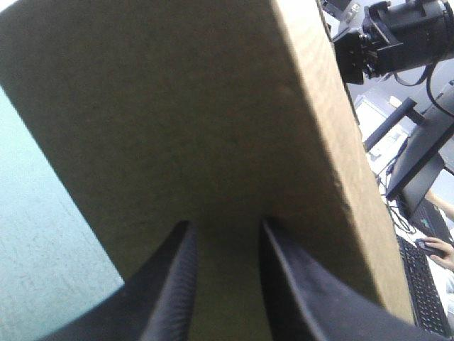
> Which direction, up or down in its own view, must the hand go to point right at the board at x=185, y=106?
up
> What's the forward offset of the board at x=185, y=106 from the fingertips along the tool axis? Measure in cm.
about 0.7 cm
> What is the lateral distance, with direction, from the gripper tips to the board at x=185, y=106? Measure in cm.
1.4 cm to the left
